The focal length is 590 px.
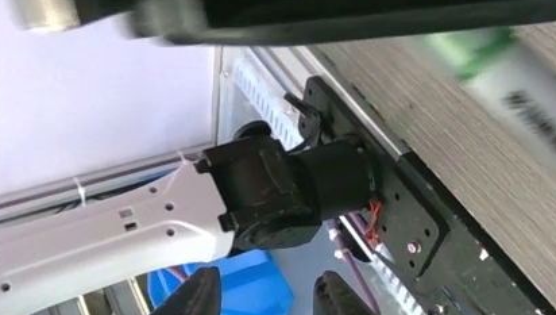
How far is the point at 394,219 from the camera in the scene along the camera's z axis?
0.48m

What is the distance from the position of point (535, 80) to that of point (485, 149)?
31.0 centimetres

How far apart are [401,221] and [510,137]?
132 mm

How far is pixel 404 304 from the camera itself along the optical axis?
1.663 feet

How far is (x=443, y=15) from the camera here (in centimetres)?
7.7

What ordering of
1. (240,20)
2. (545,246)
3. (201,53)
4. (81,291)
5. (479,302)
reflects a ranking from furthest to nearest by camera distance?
1. (201,53)
2. (479,302)
3. (81,291)
4. (545,246)
5. (240,20)

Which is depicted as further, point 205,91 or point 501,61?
point 205,91

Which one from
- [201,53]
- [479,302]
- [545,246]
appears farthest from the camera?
[201,53]

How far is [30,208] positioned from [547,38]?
634 mm

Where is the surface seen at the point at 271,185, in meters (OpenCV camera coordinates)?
(-0.004, 0.021, 0.429)

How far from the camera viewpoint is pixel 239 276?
2.344 ft

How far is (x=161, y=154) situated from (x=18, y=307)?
18.74 inches

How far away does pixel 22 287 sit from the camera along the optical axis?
0.36 meters

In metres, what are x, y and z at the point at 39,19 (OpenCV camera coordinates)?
(-0.032, -0.018, 0.080)

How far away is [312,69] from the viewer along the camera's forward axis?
55.8 centimetres

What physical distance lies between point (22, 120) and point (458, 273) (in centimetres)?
51.5

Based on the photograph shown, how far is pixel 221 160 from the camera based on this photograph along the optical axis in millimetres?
433

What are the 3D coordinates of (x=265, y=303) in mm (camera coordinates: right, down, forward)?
(-16, 178, 701)

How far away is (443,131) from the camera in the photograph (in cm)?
41.7

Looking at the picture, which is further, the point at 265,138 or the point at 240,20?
the point at 265,138

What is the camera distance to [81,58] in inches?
26.30

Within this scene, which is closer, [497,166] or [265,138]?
[497,166]

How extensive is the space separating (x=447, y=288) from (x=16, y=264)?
1.023 ft
